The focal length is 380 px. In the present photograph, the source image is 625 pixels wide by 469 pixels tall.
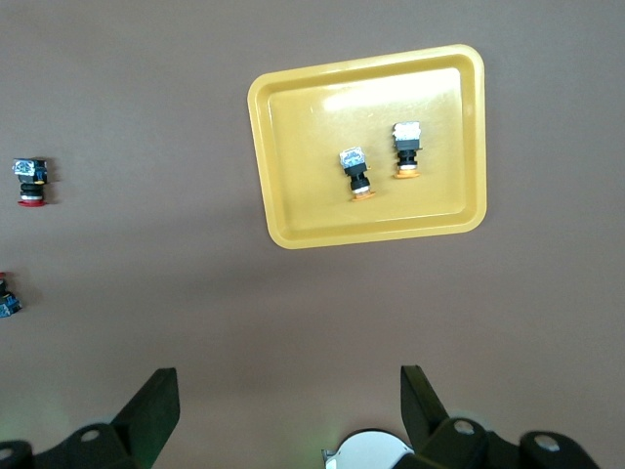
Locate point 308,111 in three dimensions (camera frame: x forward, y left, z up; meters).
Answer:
(0.576, 0.010, 0.190)

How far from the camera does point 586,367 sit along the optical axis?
638 mm

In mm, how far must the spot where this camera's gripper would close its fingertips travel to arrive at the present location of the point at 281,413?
629

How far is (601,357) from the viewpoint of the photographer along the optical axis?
2.068ft

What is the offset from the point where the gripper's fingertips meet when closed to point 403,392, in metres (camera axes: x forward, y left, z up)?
(-0.017, -0.046, -0.001)

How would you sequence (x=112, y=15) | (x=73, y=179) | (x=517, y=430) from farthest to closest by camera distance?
1. (x=517, y=430)
2. (x=73, y=179)
3. (x=112, y=15)

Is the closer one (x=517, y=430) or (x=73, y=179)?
(x=73, y=179)

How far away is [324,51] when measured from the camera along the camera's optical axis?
21.69 inches

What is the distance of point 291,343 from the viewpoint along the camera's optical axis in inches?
26.82

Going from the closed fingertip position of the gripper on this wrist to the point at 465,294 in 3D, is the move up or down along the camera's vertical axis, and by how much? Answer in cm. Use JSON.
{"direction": "down", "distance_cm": 3.7}

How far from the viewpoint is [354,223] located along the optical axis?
2.014ft

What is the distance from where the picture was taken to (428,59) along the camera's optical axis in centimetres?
52.4

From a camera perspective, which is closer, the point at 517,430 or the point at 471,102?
the point at 471,102

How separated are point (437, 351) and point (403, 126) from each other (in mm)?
386

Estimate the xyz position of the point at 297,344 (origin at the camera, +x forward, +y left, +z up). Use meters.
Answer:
(0.681, 0.031, -0.195)

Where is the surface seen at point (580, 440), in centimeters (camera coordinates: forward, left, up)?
(67.5, -47.8, -36.7)

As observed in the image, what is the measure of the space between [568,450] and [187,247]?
0.628 m

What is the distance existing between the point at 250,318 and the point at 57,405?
1.558 ft

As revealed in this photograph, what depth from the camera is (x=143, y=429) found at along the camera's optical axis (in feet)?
0.390

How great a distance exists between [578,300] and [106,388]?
879 mm

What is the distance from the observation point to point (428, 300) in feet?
2.082

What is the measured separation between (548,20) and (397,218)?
0.339 meters

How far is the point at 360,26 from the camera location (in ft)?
1.764

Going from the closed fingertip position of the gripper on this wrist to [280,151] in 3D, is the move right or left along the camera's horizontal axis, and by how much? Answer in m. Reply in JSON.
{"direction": "left", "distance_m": 0.043}

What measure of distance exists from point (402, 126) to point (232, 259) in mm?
349

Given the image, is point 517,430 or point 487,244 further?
point 517,430

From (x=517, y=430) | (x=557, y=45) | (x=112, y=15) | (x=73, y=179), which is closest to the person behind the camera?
(x=557, y=45)
